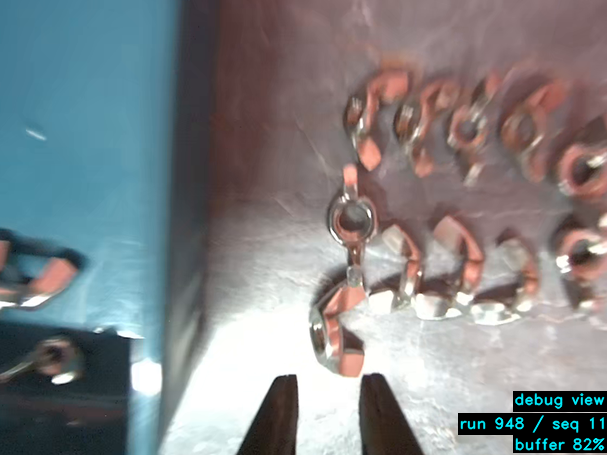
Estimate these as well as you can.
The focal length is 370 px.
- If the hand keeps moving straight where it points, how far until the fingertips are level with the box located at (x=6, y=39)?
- About 8.6 cm
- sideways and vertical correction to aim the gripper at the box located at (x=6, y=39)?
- Left 12.3 cm, up 7.4 cm
